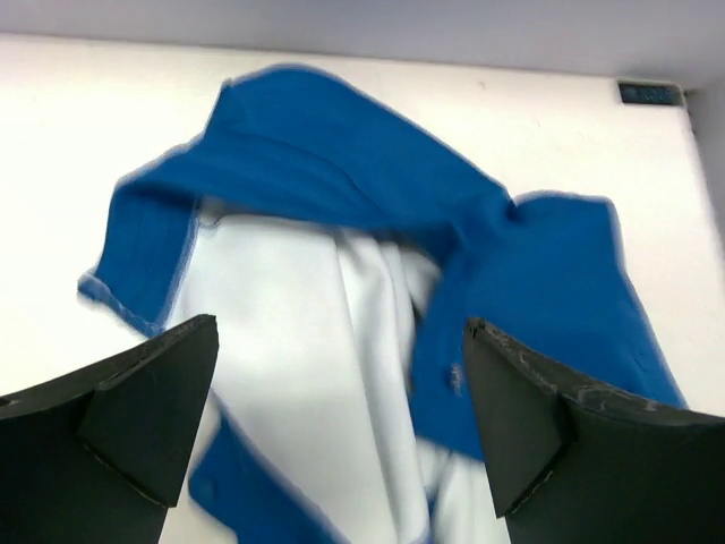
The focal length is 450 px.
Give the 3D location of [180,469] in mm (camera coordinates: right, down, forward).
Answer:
(-47, 53, 121)

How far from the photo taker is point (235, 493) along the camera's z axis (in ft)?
1.126

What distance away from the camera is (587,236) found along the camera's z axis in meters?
0.447

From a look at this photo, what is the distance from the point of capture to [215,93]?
0.422 metres

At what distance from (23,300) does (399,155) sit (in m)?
0.330

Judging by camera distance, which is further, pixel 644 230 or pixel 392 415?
pixel 644 230

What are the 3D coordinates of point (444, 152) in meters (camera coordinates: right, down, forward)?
(0.086, -0.118, 0.423)

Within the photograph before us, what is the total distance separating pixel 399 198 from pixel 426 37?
0.661 ft

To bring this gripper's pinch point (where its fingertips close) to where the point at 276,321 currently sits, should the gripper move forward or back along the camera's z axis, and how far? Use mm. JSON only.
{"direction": "forward", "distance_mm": 211}

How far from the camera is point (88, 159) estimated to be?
0.378 m

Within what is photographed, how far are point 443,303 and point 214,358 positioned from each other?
28.5 cm

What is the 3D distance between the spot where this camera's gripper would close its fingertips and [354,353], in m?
0.223

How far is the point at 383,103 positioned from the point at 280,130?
15.2 cm

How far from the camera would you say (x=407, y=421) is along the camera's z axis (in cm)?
36.1

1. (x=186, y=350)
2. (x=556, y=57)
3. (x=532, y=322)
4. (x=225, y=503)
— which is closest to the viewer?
(x=186, y=350)

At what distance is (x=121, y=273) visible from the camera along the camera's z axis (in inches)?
14.29

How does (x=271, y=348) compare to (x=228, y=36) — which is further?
(x=228, y=36)

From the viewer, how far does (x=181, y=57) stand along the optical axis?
418mm

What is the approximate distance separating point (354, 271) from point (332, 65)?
23.1cm

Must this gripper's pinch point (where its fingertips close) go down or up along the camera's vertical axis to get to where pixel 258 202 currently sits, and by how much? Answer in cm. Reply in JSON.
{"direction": "up", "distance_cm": 7.6}

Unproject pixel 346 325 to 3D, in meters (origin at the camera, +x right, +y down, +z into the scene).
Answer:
(-0.007, 0.041, 0.369)

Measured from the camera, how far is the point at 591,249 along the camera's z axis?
443 mm

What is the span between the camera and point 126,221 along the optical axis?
14.42 inches

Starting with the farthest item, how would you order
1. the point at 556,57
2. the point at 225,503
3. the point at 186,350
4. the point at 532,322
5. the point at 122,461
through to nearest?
the point at 556,57, the point at 532,322, the point at 225,503, the point at 186,350, the point at 122,461

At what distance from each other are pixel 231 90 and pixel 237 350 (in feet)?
0.730

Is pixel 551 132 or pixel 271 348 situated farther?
pixel 551 132

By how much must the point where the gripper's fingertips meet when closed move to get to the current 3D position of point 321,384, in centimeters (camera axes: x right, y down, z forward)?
(-2.1, 6.9, 20.2)
